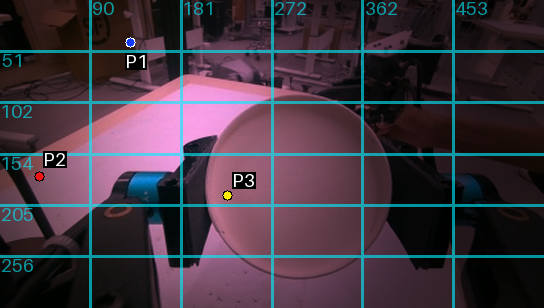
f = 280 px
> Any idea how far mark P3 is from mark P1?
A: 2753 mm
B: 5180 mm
A
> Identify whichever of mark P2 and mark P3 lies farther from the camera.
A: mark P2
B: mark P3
A
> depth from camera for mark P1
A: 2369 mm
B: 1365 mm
A
